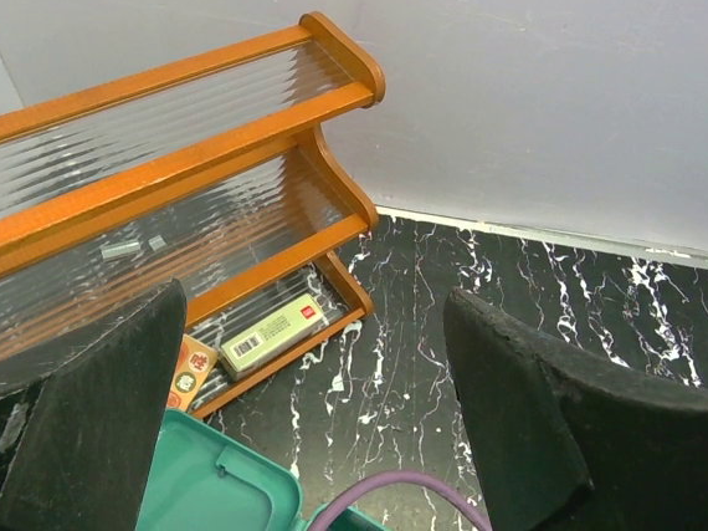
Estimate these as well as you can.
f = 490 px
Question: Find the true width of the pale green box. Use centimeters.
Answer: 4

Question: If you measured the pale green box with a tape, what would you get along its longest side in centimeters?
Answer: 12

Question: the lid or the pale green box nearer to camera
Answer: lid

